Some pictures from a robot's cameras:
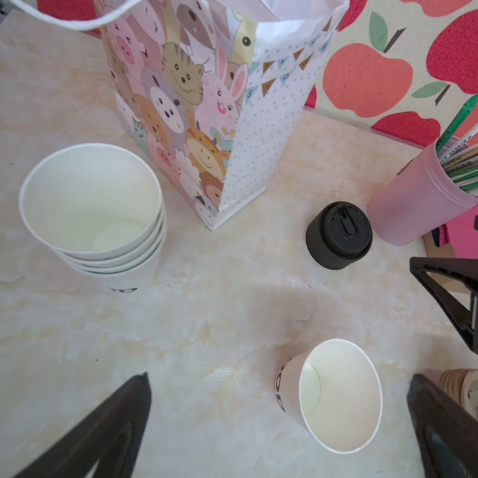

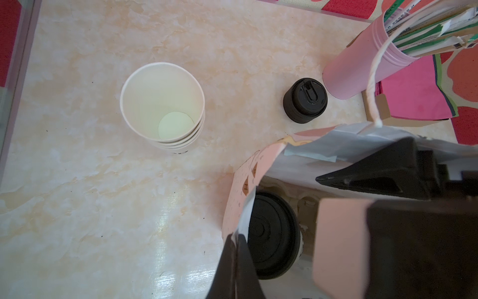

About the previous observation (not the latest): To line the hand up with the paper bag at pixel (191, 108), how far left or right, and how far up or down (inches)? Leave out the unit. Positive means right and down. -3, -3
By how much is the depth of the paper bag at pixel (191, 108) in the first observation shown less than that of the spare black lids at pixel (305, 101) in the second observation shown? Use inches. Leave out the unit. 5
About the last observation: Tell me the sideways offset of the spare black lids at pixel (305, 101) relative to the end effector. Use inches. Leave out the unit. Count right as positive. 6
